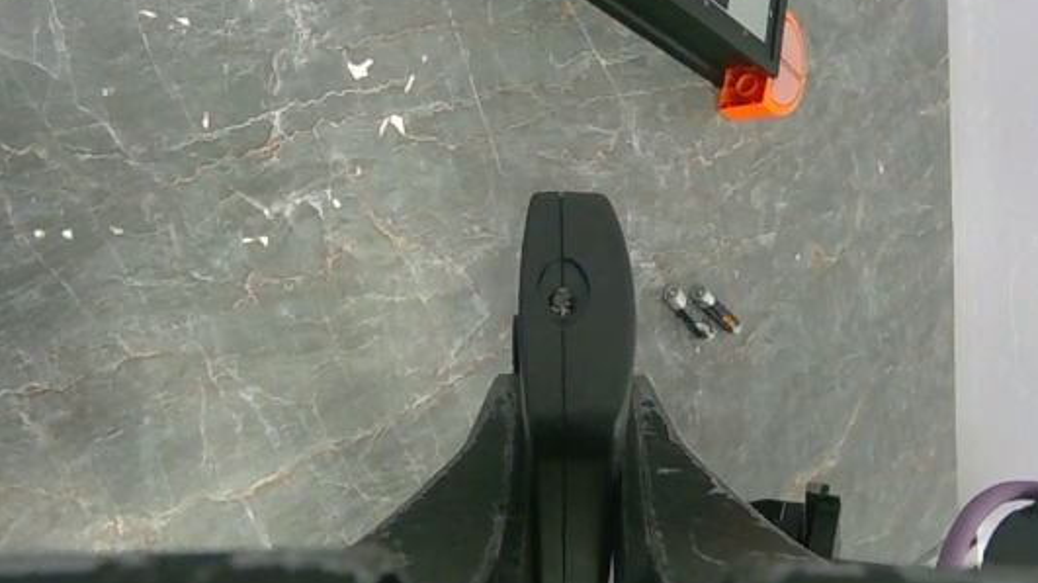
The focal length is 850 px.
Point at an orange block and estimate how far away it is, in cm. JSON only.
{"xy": [757, 96], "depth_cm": 47.1}
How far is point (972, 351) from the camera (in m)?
0.782
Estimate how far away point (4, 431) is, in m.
0.237
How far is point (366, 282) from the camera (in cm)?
32.2
